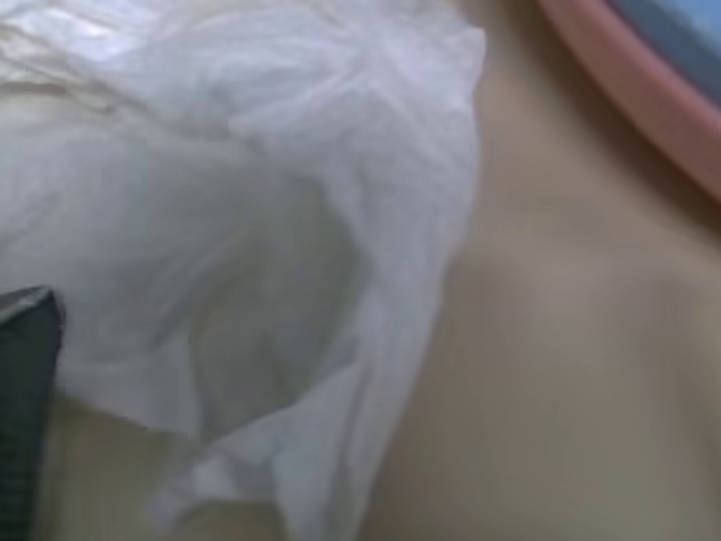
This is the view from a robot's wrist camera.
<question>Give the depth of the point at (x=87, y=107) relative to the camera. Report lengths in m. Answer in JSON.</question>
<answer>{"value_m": 0.108}</answer>
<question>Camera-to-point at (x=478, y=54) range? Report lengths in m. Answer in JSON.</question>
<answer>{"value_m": 0.111}</answer>
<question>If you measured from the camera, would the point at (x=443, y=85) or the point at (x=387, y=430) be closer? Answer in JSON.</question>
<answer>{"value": "point at (x=387, y=430)"}</answer>
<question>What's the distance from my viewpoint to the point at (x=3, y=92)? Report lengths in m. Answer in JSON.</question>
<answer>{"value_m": 0.108}</answer>
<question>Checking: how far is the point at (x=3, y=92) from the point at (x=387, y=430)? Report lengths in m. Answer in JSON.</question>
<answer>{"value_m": 0.057}</answer>
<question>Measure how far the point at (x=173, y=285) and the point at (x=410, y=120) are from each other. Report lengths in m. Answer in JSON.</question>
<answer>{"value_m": 0.030}</answer>
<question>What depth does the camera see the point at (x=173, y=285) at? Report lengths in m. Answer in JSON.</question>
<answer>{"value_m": 0.101}</answer>
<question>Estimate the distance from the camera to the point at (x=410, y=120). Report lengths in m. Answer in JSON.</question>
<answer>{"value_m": 0.104}</answer>
